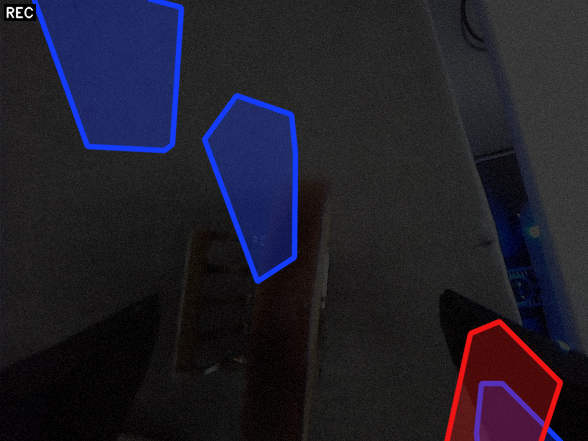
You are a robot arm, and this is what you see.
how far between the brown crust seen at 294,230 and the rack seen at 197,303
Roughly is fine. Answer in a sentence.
Going straight from the brown crust seen at 294,230 to the rack seen at 197,303 covers 12 cm.
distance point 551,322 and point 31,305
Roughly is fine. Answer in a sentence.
Taking depth into account, point 551,322 and point 31,305 are 34 cm apart.
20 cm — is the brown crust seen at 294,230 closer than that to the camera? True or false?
True
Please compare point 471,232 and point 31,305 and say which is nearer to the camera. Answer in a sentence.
In this photo, of point 471,232 and point 31,305, the one closer to the camera is point 471,232.
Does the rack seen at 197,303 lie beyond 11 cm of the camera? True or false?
True
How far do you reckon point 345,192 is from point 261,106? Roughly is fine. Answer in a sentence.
The 3D distance between point 345,192 and point 261,106 comes to 8 cm.
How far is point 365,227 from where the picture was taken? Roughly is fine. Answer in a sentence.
The photo places point 365,227 at a depth of 26 cm.
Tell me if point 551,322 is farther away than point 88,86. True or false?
False
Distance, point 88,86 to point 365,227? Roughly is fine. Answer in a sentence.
The real-world distance between point 88,86 and point 365,227 is approximately 23 cm.
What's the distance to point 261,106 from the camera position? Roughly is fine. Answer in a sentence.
The camera is separated from point 261,106 by 28 cm.
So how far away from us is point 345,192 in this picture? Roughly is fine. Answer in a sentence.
Point 345,192 is at a depth of 26 cm.
